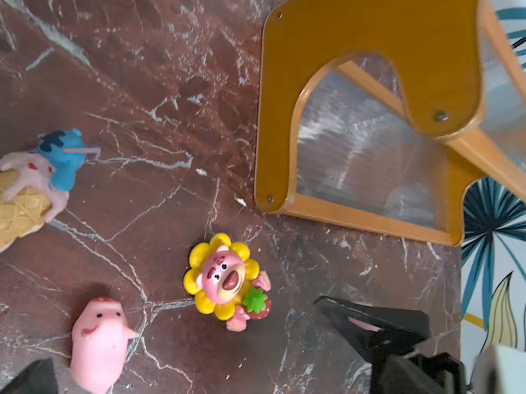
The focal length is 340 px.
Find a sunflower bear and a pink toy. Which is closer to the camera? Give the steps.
Sunflower bear: at (227, 282), depth ≈ 24.9 cm
Pink toy: at (102, 332), depth ≈ 19.3 cm
Depths: 19.3 < 24.9
Answer: pink toy
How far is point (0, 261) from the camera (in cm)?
18.5
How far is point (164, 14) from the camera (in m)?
0.27
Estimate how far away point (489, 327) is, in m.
0.68
